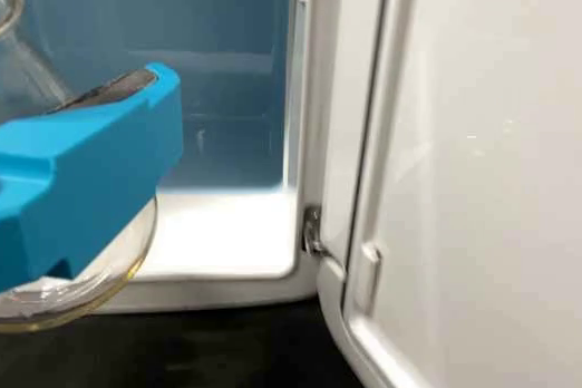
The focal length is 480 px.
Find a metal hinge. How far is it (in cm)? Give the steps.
Location: (312, 244)
Edge pixels: (307, 206), (316, 255)
Apparent size = sqrt((316 - 307)^2 + (255 - 206)^2) = 50 px
Actual size: about 2.8 cm
Depth = focal length * actual size / apparent size = 480 * 2.8 / 50 = 26.9 cm
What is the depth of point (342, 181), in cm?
23.7
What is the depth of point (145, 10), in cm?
41.6
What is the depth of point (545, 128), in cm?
14.3
